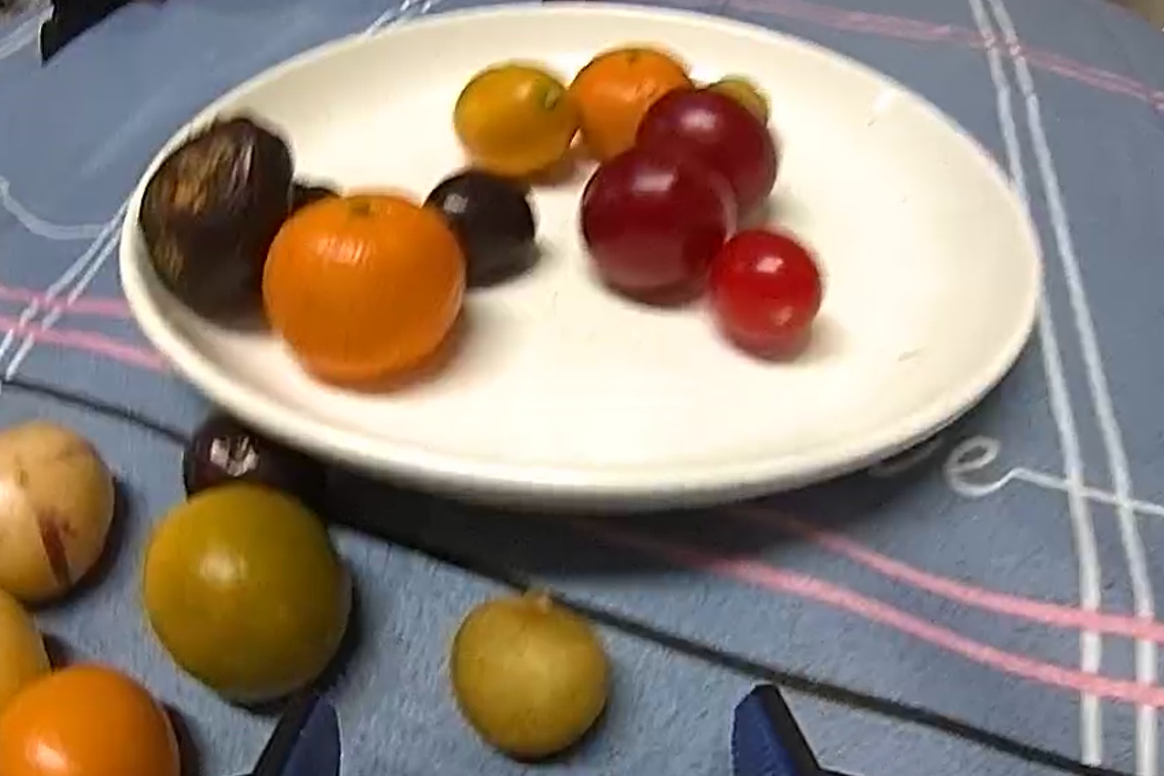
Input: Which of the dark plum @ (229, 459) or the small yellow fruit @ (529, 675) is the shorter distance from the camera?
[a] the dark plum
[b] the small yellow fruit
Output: [b]
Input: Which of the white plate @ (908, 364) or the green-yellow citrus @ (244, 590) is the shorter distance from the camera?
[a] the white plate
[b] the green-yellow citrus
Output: [b]
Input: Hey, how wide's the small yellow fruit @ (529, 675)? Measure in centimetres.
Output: 2.8 centimetres
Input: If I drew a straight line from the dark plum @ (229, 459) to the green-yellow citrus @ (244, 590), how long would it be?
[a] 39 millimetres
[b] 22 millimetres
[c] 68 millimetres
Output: [a]
